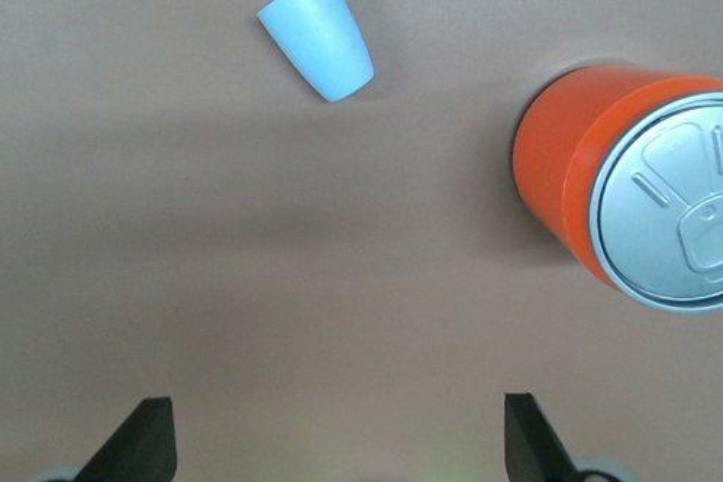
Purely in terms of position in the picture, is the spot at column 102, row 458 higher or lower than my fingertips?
lower
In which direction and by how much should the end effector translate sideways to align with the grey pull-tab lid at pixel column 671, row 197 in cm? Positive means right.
+22.2
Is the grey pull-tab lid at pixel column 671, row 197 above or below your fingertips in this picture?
above
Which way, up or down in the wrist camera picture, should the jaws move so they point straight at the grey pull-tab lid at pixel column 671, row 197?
up
